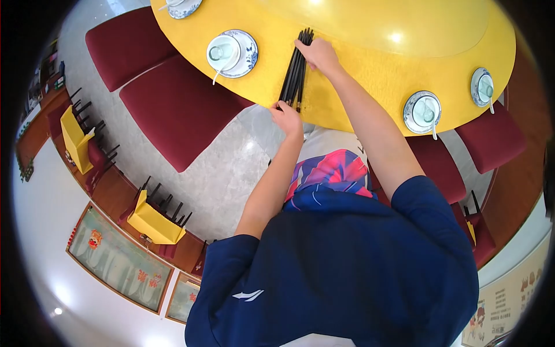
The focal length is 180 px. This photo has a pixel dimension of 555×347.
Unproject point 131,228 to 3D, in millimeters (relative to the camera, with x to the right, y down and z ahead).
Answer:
(-3205, 1046, 2490)

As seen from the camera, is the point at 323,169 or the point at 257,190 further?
the point at 323,169

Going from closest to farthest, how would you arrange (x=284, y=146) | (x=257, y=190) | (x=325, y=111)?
(x=257, y=190), (x=284, y=146), (x=325, y=111)

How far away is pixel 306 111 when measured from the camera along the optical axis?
0.545m

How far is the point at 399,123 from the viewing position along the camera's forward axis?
50.5cm

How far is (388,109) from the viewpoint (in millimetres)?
478

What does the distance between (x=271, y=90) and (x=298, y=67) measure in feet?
0.391

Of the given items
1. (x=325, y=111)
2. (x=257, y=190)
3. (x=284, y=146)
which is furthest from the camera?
(x=325, y=111)

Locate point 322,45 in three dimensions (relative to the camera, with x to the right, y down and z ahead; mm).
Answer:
(88, -324, 338)

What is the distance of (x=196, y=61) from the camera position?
0.455 meters

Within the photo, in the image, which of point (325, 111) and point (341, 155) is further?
point (325, 111)

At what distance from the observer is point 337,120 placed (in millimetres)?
549

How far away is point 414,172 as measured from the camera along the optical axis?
0.231 meters

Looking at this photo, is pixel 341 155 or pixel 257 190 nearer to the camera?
pixel 257 190

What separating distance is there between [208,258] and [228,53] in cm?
55.3

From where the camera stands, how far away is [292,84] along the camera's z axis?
46.5cm

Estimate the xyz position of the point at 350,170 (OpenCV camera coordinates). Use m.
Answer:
(0.165, -0.019, 0.438)

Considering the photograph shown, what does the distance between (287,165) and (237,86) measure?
0.325 m

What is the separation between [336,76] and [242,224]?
36.9 centimetres

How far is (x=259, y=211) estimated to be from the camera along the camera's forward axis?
0.371 m

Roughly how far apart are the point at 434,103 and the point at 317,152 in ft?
1.399

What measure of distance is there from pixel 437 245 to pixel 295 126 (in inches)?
16.40

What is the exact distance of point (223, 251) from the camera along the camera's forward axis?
297 mm
